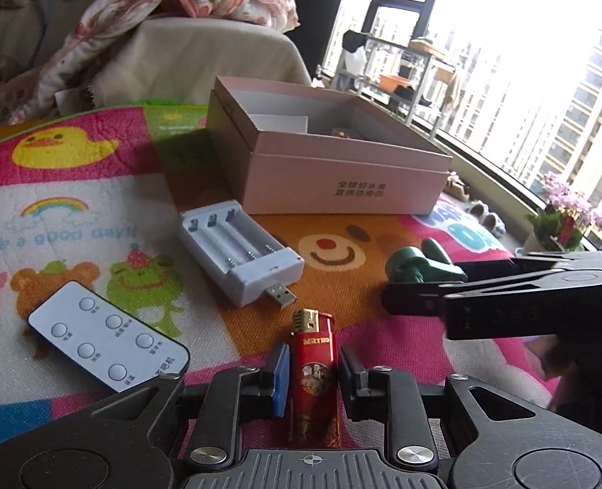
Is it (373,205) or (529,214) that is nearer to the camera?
(373,205)

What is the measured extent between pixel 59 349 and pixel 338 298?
16.1 cm

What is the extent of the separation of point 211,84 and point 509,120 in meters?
2.300

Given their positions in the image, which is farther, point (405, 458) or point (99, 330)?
point (99, 330)

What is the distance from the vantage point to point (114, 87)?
401 millimetres

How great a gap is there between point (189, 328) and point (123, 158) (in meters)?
0.213

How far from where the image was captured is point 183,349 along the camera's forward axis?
0.499ft

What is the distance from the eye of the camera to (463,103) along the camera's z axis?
2231mm

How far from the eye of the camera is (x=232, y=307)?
190 millimetres

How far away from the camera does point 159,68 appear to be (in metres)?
0.435

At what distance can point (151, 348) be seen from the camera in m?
0.147

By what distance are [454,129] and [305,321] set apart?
8.540 feet

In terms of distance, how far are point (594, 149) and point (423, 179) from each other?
217.6 centimetres

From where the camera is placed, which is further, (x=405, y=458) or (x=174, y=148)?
(x=174, y=148)

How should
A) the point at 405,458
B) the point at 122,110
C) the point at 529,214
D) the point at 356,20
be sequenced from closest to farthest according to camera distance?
the point at 405,458
the point at 122,110
the point at 529,214
the point at 356,20

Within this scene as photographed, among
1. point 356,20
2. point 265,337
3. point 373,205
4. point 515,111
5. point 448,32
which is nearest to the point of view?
point 265,337

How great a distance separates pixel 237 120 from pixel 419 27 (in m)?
2.750

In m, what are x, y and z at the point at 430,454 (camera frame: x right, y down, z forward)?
(0.026, 0.041, 0.057)

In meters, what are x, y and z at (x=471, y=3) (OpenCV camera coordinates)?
(1.253, -1.856, 1.955)

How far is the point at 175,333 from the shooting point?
16.6 centimetres

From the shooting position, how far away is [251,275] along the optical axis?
187 millimetres

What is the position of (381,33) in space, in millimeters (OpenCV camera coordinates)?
(704, -1913, 2697)

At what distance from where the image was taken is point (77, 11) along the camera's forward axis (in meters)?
0.691
